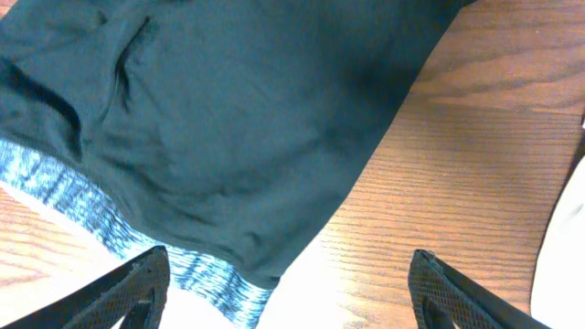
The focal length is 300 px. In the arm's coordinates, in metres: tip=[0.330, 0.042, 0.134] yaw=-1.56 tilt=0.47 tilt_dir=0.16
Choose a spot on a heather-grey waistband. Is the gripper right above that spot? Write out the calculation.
Heather-grey waistband: at (33, 172)
Going straight down, the gripper lands at: (304, 212)
Error right in the picture ≈ -0.237 m
Error up in the picture ≈ 0.031 m
Picture right, in the arm's axes = (cos(yaw), sin(yaw)) = (cos(-1.56), sin(-1.56)) = (0.011, -1.000)
Picture up, in the arm's axes = (-sin(yaw), cos(yaw)) = (1.000, 0.011)
Move = error right × picture right + error up × picture up = -0.237 × (0.011, -1.000) + 0.031 × (1.000, 0.011) = (0.028, 0.237) m
Target = tip + move = (0.330, 0.042) + (0.028, 0.237) = (0.358, 0.279) m
Distance to move = √(0.028² + 0.237²) = 0.239 m
Lined up (within 0.02 m)? 0.239 ≥ 0.02, so no
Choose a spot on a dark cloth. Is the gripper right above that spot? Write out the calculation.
Dark cloth: at (214, 103)
Going straight down, the gripper lands at: (304, 212)
Error right in the picture ≈ -0.075 m
Error up in the picture ≈ 0.088 m
Picture right, in the arm's axes = (cos(yaw), sin(yaw)) = (cos(-1.56), sin(-1.56)) = (0.011, -1.000)
Picture up, in the arm's axes = (-sin(yaw), cos(yaw)) = (1.000, 0.011)
Move = error right × picture right + error up × picture up = -0.075 × (0.011, -1.000) + 0.088 × (1.000, 0.011) = (0.087, 0.076) m
Target = tip + move = (0.330, 0.042) + (0.087, 0.076) = (0.417, 0.118) m
Distance to move = √(0.087² + 0.076²) = 0.116 m
Lined up (within 0.02 m)? 0.116 ≥ 0.02, so no
